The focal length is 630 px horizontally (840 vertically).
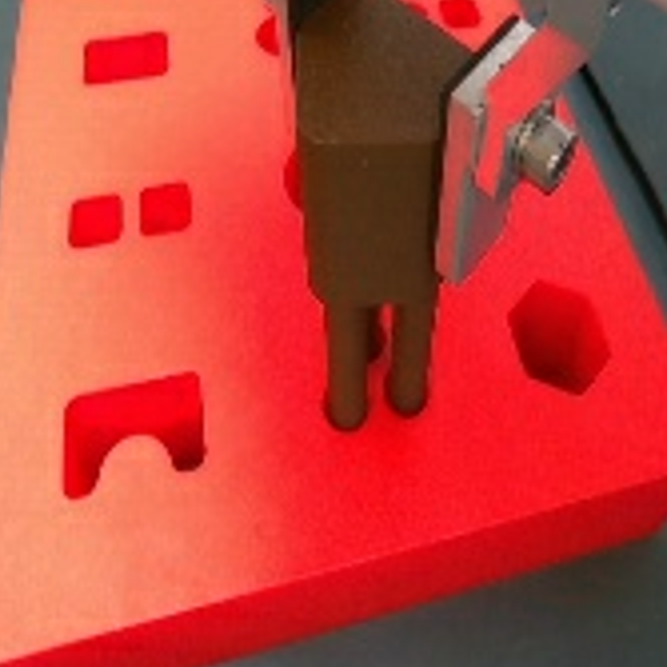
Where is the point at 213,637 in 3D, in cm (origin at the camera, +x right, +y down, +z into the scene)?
(-3.6, 6.9, 19.2)

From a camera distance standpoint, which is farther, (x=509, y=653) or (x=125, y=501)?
(x=509, y=653)

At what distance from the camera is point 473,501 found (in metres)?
0.188

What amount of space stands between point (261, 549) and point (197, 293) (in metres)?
0.072

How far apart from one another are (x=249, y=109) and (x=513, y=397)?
0.136 meters

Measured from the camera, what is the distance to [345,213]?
0.130 metres

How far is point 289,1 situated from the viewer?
0.128 metres

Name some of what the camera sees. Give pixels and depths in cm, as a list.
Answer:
- red block (261, 489): 18.7 cm

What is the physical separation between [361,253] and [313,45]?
3.5 centimetres

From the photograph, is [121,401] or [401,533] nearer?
[401,533]

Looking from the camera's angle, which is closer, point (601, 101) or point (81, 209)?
point (81, 209)

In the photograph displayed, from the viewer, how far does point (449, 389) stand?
203mm

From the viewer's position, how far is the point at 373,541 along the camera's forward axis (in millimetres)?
181

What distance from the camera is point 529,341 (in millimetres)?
244

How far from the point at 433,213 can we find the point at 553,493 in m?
0.094

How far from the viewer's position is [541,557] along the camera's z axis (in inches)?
8.61

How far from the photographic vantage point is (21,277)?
216mm

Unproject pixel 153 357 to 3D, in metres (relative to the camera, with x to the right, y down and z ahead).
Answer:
(-0.058, 0.006, 0.204)
